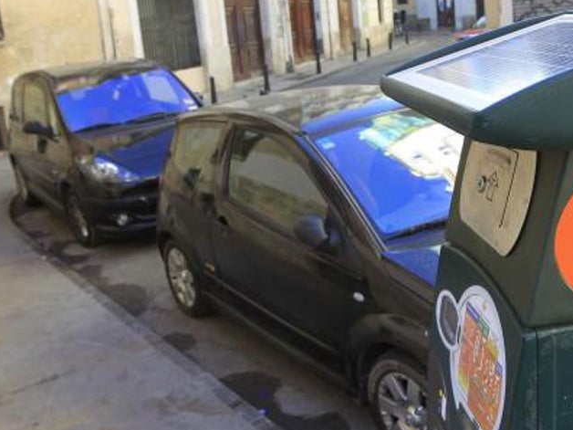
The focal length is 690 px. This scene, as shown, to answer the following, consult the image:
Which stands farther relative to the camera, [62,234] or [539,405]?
[62,234]

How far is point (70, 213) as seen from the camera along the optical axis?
22.8ft

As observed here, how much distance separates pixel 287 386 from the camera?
12.7 feet

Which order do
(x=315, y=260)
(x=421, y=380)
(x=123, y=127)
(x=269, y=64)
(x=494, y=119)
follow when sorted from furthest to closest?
(x=269, y=64) → (x=123, y=127) → (x=315, y=260) → (x=421, y=380) → (x=494, y=119)

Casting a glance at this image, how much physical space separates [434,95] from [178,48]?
17.3m

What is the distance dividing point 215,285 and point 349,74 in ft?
53.9

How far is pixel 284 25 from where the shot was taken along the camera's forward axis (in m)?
22.0

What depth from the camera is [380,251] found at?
9.90 feet

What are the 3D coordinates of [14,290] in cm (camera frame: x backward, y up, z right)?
(-582, -59, -213)

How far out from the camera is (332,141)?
11.6ft

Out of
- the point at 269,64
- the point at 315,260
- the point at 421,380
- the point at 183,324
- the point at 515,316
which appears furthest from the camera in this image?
the point at 269,64

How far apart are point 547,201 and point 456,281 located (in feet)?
1.40

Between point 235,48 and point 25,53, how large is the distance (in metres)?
7.94

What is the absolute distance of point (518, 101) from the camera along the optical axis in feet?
3.53

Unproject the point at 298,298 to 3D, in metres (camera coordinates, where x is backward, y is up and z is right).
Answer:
(-3.54, -0.42, 0.07)

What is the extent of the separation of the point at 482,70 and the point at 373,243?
5.76 ft

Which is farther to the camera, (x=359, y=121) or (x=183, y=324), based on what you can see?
(x=183, y=324)

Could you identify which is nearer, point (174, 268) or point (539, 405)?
point (539, 405)

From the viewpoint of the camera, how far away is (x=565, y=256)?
128 cm

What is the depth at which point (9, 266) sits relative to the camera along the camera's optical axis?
6.46m

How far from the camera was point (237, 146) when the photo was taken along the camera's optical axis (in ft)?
13.6

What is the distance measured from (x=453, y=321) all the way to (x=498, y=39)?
0.71 metres

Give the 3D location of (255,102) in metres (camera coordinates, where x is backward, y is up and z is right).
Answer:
(-4.46, 0.72, -0.19)
